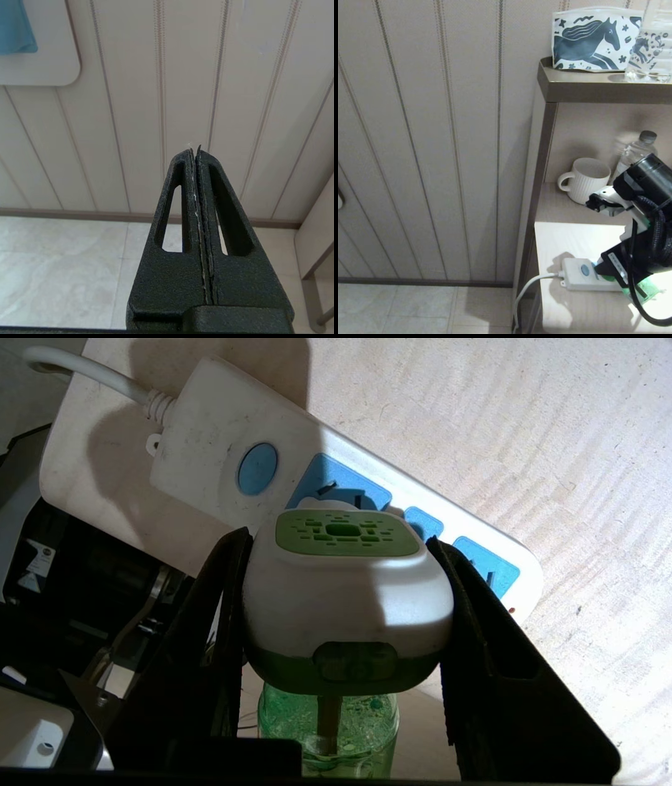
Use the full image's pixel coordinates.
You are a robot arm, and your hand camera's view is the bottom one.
Input: Could a parallel gripper set to 1.1 in close around the blue button at pixel (257, 468)?
A: Yes B: No
Output: A
